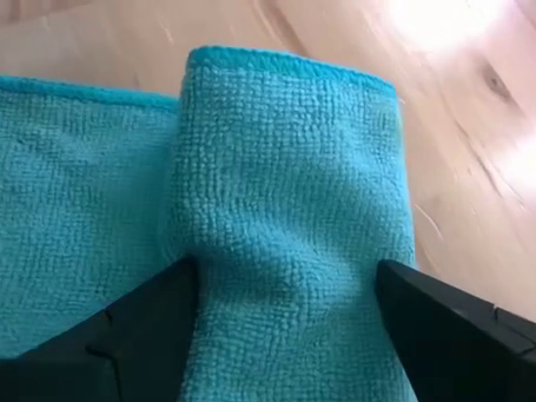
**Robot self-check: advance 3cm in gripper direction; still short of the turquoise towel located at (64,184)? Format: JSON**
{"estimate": false}

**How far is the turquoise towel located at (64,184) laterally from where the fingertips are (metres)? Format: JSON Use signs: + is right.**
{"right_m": -0.069}

